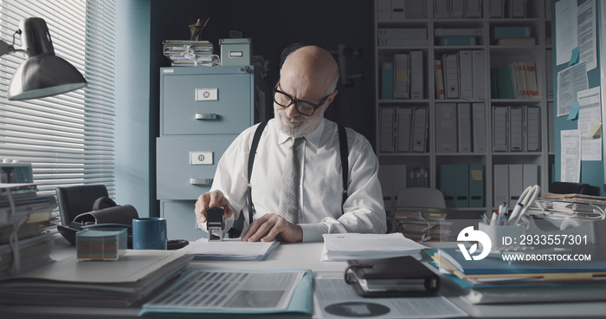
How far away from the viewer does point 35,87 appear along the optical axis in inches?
34.1

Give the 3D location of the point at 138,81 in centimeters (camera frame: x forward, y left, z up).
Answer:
(262, 104, 49)

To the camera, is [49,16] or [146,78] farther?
[146,78]

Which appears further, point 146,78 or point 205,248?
point 146,78

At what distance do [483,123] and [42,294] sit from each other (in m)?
3.27

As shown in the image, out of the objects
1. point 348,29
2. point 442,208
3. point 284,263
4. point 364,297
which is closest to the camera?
point 364,297

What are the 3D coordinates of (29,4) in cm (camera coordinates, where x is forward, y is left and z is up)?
(197, 130, 74)

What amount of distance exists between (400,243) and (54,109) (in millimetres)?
1946

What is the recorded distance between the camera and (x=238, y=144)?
6.03 ft

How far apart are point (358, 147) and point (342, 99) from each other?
4.06ft

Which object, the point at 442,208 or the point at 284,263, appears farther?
the point at 442,208

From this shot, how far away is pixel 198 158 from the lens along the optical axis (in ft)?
8.10

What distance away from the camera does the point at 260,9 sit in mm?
3711

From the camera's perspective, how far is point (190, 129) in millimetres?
2490

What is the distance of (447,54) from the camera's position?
11.2 ft

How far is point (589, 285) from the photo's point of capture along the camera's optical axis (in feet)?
2.29

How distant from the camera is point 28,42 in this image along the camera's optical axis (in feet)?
2.91

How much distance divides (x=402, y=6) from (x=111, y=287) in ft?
10.6

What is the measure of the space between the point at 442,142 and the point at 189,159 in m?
2.01

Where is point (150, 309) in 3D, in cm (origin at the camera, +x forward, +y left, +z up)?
(61, 23, -22)

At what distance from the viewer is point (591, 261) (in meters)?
0.80

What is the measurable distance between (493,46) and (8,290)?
3.44 meters

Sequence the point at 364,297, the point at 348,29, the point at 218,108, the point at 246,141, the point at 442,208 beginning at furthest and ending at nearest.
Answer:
the point at 348,29 → the point at 442,208 → the point at 218,108 → the point at 246,141 → the point at 364,297
